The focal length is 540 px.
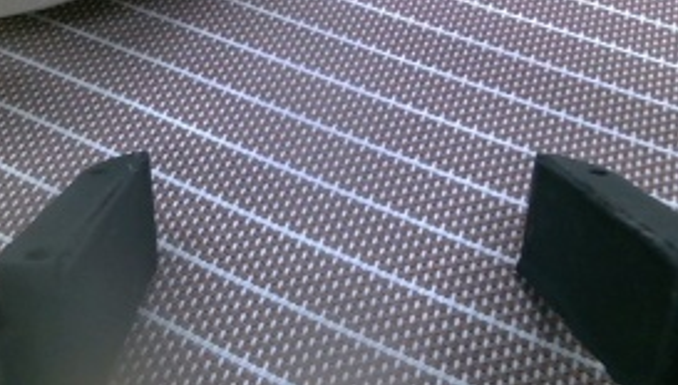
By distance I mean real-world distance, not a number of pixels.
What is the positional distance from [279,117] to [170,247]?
0.04m

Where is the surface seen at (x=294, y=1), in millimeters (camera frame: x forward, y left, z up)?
(136, 12, 49)

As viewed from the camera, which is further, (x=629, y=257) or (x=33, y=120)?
(x=33, y=120)

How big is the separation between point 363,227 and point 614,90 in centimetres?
7.0

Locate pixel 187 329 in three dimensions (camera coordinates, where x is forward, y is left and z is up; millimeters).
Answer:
(99, 28, -25)

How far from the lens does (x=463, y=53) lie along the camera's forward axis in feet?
0.43

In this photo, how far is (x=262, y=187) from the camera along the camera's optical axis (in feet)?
0.37

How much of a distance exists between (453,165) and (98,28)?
0.302 feet

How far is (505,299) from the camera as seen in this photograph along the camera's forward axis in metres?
0.11

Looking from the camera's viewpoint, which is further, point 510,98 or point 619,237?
point 510,98

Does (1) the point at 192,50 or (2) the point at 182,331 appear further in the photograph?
(1) the point at 192,50

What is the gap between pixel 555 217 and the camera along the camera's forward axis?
8.6 centimetres

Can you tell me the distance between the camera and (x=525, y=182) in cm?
11.8

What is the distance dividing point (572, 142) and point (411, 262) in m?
0.05

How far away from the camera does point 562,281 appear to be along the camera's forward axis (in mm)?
86

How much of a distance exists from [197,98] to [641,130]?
0.330ft

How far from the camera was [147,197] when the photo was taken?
8.4 cm

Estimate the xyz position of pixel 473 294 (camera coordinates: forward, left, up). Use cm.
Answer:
(10.7, -2.5, -1.9)

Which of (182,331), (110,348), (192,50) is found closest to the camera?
(110,348)

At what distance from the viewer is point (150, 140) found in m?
0.12

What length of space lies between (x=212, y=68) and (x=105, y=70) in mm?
26

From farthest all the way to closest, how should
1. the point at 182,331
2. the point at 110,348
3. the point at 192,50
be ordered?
1. the point at 192,50
2. the point at 182,331
3. the point at 110,348

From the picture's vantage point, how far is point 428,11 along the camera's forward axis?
0.14 m
